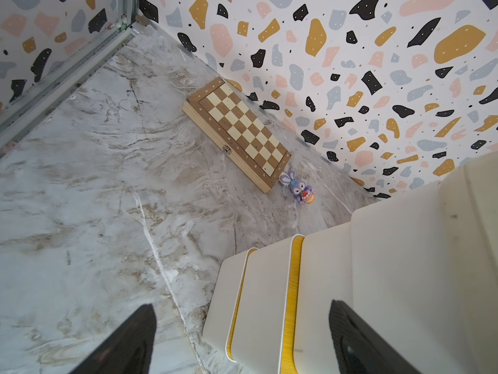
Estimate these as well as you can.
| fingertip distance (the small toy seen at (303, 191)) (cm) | 42.1 |
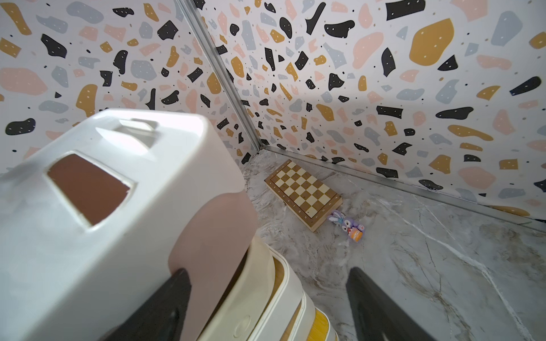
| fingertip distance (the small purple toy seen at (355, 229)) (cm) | 42.2 |
